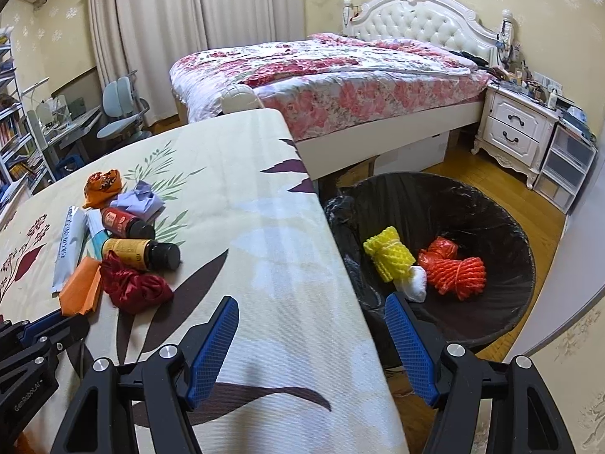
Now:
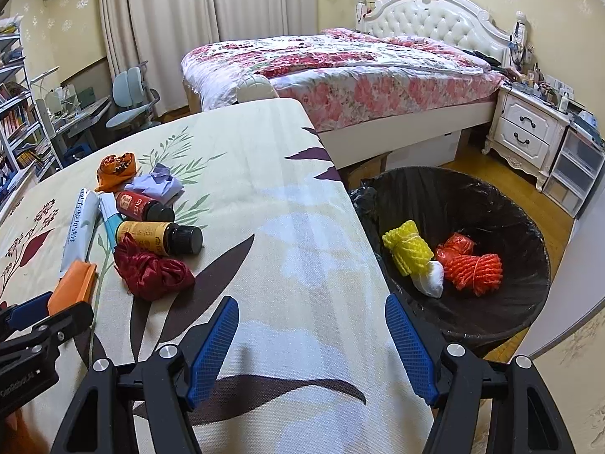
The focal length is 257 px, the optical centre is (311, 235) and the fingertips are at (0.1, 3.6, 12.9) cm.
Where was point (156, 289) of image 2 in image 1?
[137, 303]
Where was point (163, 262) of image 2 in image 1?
[143, 278]
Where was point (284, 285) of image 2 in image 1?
[254, 297]
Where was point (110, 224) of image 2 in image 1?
[97, 240]
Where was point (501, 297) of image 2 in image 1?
[484, 300]
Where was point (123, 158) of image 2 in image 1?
[109, 175]
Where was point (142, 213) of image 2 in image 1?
[125, 230]
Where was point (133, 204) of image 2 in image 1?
[117, 222]
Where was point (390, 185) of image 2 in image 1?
[371, 192]
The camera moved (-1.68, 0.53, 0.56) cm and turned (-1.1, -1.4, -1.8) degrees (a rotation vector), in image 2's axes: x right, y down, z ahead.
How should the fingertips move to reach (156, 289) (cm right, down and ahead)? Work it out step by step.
Same point in image 1: (137, 303)
Lens distortion: too large to triangulate
Depth by eye ≈ 13.0 cm
Right of the camera ≈ -9.2 cm
Down from the camera ≈ 3.2 cm
Offset = (right, down, depth) - fingertips = (-9.2, 3.2, 13.0) - (0.1, 3.6, 12.9) = (-9.3, -0.4, 0.1) cm
Between the fingers? no
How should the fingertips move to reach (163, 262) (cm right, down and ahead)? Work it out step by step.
Same point in image 1: (143, 278)
Lens distortion: too large to triangulate
Depth by eye ≈ 13.6 cm
Right of the camera ≈ -8.9 cm
Down from the camera ≈ 1.7 cm
Offset = (right, down, depth) - fingertips = (-8.9, 1.7, 13.6) - (0.1, 3.6, 12.9) = (-9.0, -1.9, 0.7) cm
Between the fingers? no
